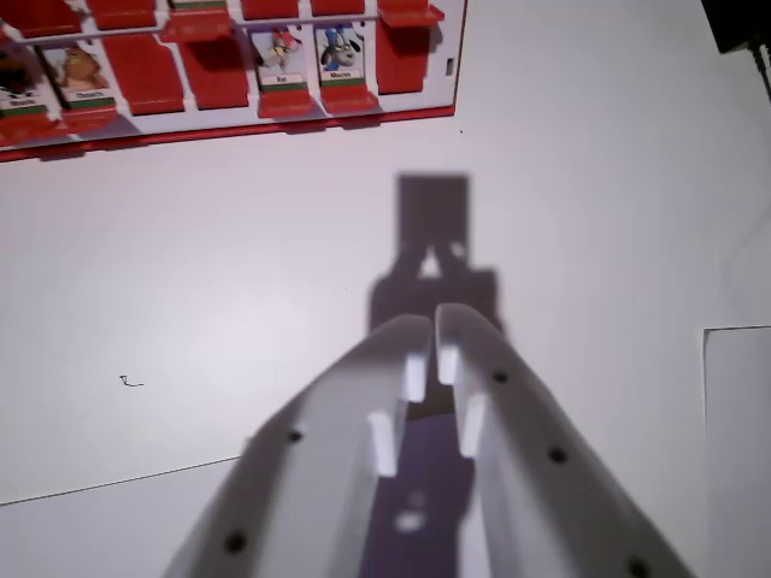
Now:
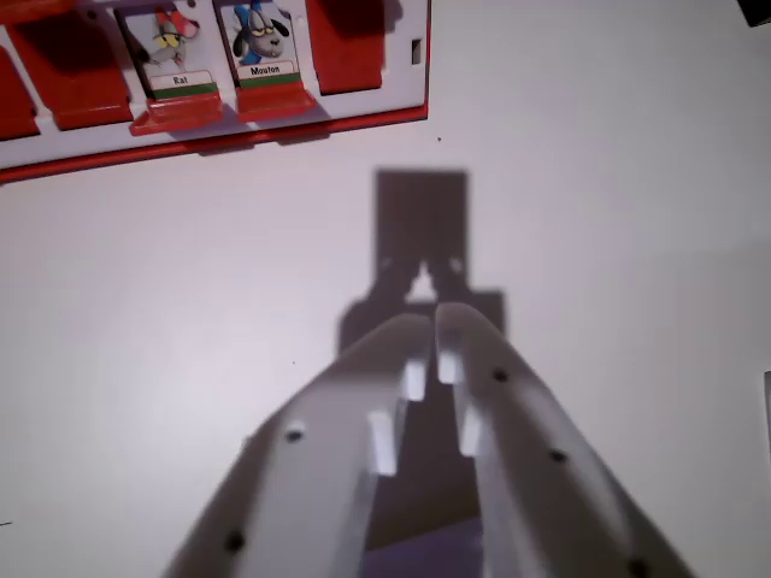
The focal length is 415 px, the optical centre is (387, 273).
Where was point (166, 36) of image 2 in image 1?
[277, 48]
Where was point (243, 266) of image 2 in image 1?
[314, 216]
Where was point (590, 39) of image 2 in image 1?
[586, 59]
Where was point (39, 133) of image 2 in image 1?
[184, 110]
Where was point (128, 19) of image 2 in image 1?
[253, 35]
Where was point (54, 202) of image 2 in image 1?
[185, 161]
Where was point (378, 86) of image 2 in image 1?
[420, 90]
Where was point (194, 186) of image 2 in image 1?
[282, 156]
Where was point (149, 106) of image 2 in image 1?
[261, 97]
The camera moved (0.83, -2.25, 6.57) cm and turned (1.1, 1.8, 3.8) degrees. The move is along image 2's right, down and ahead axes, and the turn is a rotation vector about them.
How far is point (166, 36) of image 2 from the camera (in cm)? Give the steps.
Match in image 1: (277, 48)
Lens distortion: small
Corrected for the turn = (277, 48) rotated by (-1.1, -1.8, -3.8) degrees = (250, 64)
Disparity in x = 250 − 166 = 84 px
Pixels from centre = 250 − 387 = -137 px
Depth = (focal length × move right − pixels from centre × move ahead) / disparity = (415 × 0.83 − (-137) × 6.57) / 84 = (344.45 − (-900.09)) / 84 = 1244.54 / 84 = 14.8 cm
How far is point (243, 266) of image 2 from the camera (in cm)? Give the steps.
Match in image 1: (314, 216)
Lens distortion: small
Corrected for the turn = (314, 216) rotated by (-1.1, -1.8, -3.8) degrees = (297, 229)
Disparity in x = 297 − 243 = 54 px
Pixels from centre = 297 − 387 = -90 px
Depth = (focal length × move right − pixels from centre × move ahead) / disparity = (415 × 0.83 − (-90) × 6.57) / 54 = (344.45 − (-591.3)) / 54 = 935.75 / 54 = 17.3 cm
